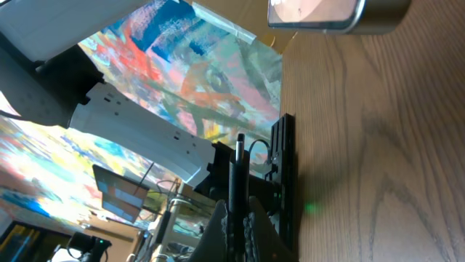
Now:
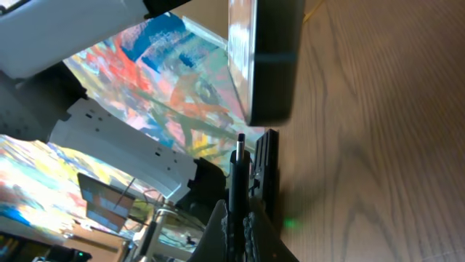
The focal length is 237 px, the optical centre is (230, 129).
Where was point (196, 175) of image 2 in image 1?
[215, 158]
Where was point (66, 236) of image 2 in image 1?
[84, 227]
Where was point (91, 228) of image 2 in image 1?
[107, 218]
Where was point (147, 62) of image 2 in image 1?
[157, 51]
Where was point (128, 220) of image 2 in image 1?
[142, 210]
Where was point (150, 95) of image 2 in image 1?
[161, 85]
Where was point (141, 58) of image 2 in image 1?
[151, 48]
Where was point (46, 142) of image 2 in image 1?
[67, 127]
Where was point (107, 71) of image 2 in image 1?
[118, 62]
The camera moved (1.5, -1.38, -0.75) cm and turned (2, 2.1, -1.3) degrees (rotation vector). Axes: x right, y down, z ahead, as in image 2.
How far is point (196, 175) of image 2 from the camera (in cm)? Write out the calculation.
Same point in image 1: (215, 158)
Lens distortion: small
Corrected for the turn = (215, 158) rotated by (-2, -2.1, 1.3) degrees = (205, 166)
Parallax in x = 205 - 196 = 9 px, too small to triangulate
Depth ≈ 38.0 cm
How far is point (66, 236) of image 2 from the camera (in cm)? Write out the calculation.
Same point in image 1: (84, 227)
Lens distortion: small
Corrected for the turn = (84, 227) rotated by (-2, -2.1, 1.3) degrees = (67, 236)
Parallax in x = 67 - 66 = 1 px, too small to triangulate
Depth ≈ 343.5 cm
